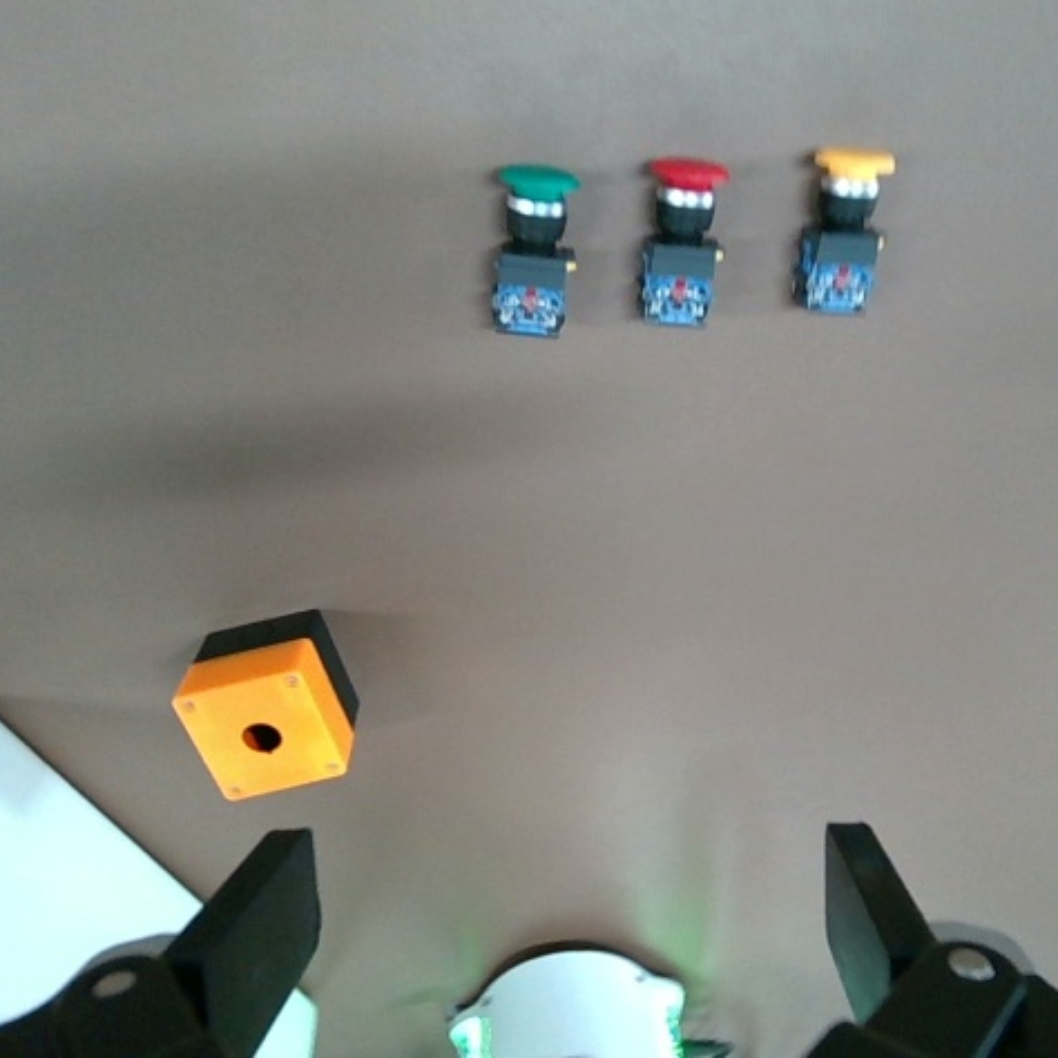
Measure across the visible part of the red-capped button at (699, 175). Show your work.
True span ≈ 3.5 cm
Endpoints: (655, 175), (728, 175)
Span in the image = 728 - 655 = 73 px
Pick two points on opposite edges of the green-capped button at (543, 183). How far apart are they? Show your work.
True span ≈ 3.7 cm
Endpoints: (500, 176), (577, 189)
Span in the image = √((577 - 500)² + (189 - 176)²) = 78 px
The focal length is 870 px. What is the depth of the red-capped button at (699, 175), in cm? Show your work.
Distance = focal length · true span / span in the image = 870 · 3.5 / 73 = 41.7 cm
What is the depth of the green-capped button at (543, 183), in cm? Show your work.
Distance = focal length · true span / span in the image = 870 · 3.7 / 78 = 41.3 cm
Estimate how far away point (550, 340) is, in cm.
46.3
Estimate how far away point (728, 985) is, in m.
0.74
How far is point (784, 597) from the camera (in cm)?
55.9
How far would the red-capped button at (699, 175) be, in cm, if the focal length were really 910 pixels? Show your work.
Distance = focal length · true span / span in the image = 910 · 3.5 / 73 = 43.6 cm
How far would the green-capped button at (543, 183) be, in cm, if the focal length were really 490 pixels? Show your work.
Distance = focal length · true span / span in the image = 490 · 3.7 / 78 = 23.2 cm
